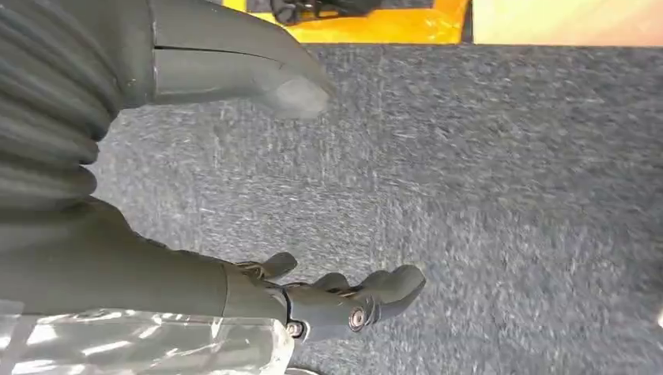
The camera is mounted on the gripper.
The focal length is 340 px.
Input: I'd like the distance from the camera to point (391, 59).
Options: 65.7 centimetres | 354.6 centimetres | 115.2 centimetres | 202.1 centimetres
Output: 65.7 centimetres
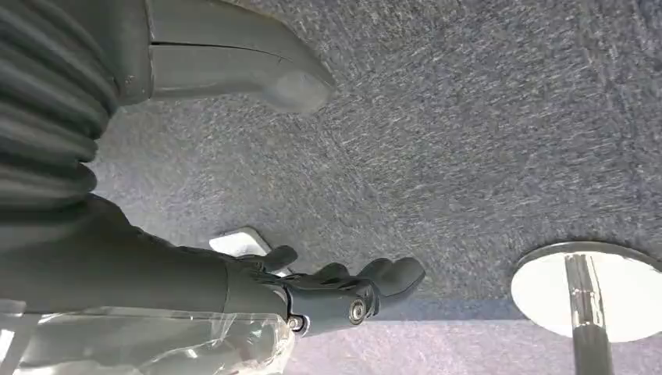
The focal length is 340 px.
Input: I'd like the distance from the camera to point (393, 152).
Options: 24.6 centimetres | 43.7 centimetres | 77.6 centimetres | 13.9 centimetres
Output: 77.6 centimetres
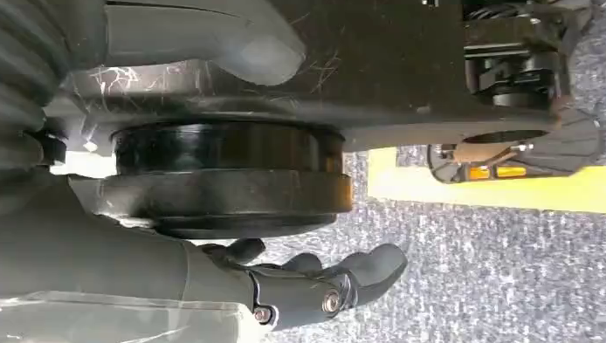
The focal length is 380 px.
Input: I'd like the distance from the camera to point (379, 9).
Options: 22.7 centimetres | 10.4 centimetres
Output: 10.4 centimetres
